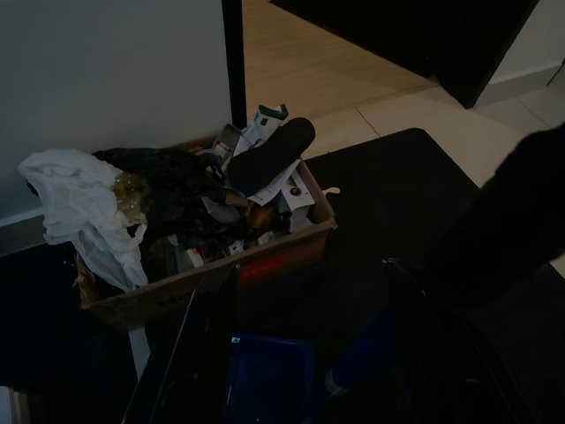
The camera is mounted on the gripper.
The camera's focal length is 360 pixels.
- Ranking the surface at x=365, y=120 and the surface at x=300, y=209 by distance from the camera, which comes out farther?
- The surface at x=365, y=120
- So which is further, the surface at x=162, y=61 or the surface at x=463, y=102?
- The surface at x=463, y=102
- Which is at a greater distance from the camera, the surface at x=427, y=97 or the surface at x=537, y=142?
- The surface at x=427, y=97
- How long would a straight line from the surface at x=463, y=102 to the surface at x=427, y=97 be? A rough figure will do.
- 12 centimeters
- What's the camera depth reading for the surface at x=211, y=234? A rough figure will do.
- 63 centimeters
